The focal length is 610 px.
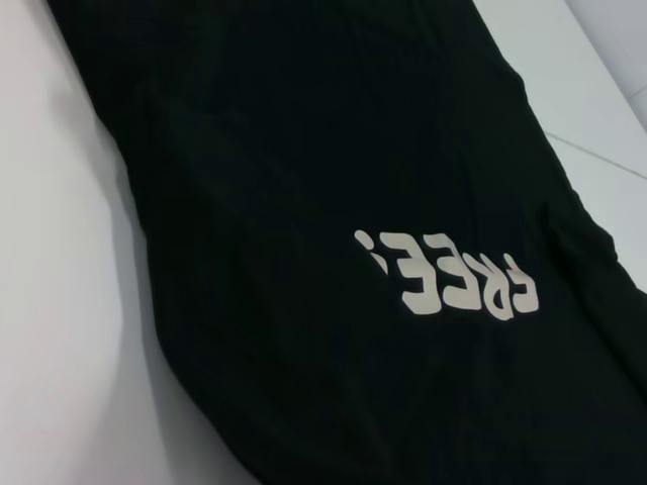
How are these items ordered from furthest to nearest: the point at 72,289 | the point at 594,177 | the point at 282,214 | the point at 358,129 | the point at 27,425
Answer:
the point at 594,177
the point at 358,129
the point at 282,214
the point at 72,289
the point at 27,425

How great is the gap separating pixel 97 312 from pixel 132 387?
0.097 feet

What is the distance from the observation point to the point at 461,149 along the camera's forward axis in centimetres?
47.9

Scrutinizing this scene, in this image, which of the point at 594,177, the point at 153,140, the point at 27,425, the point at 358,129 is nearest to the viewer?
the point at 27,425

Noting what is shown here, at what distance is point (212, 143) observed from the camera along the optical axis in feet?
0.921

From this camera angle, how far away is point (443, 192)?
0.428 m

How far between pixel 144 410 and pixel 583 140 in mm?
641

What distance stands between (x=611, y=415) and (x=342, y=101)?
0.276m

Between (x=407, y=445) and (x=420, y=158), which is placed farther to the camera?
(x=420, y=158)

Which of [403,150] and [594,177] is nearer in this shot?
[403,150]

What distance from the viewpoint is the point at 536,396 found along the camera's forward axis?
14.60 inches

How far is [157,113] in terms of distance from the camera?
0.261 m

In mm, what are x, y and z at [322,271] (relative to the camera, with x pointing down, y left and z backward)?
(12, -3, -294)

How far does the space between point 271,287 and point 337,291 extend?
1.71 inches

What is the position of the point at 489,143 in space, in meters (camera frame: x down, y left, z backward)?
(-0.086, -0.144, -0.516)

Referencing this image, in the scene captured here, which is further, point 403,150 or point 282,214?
point 403,150

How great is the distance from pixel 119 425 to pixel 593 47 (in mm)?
1023

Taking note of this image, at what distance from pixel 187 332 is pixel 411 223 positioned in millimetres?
192

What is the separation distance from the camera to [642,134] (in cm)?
90.9

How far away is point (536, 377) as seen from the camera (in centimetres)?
38.2

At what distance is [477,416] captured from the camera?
324mm

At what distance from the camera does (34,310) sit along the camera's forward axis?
207 mm

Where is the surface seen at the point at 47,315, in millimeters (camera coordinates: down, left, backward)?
(23, 91, -209)
